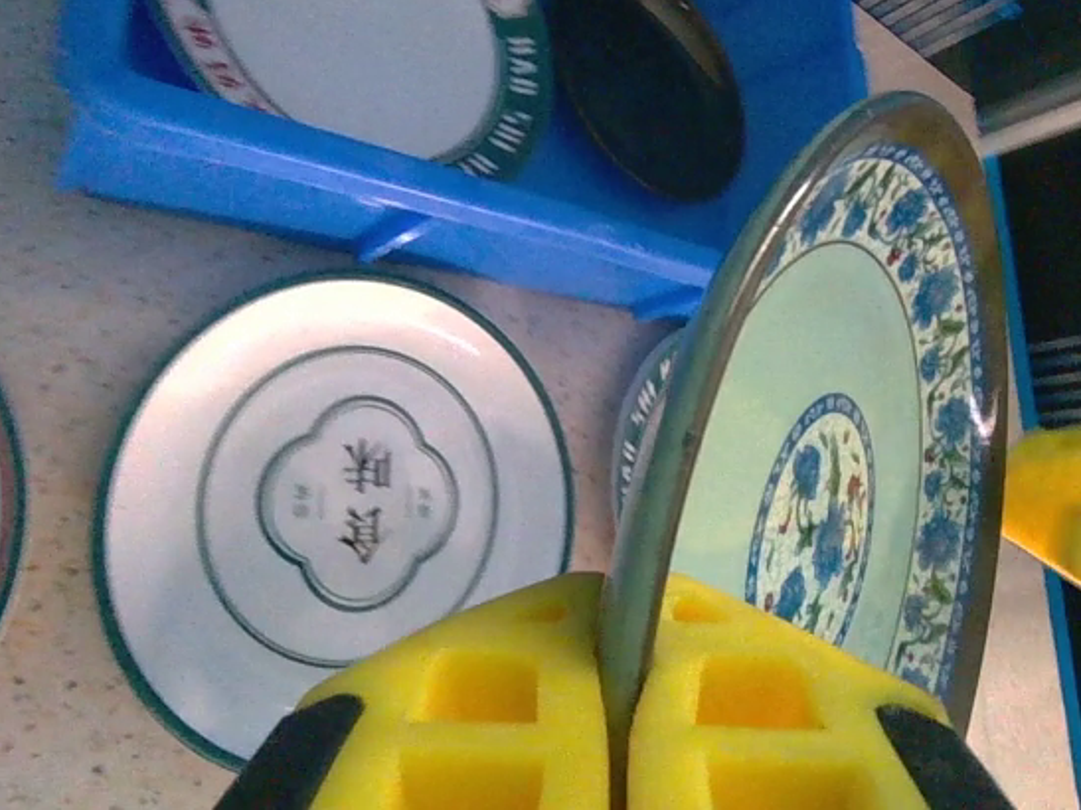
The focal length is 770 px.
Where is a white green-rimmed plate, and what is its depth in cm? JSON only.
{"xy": [340, 473], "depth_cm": 28.6}
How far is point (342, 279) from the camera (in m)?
0.287
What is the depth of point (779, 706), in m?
0.069
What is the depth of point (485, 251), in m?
0.305
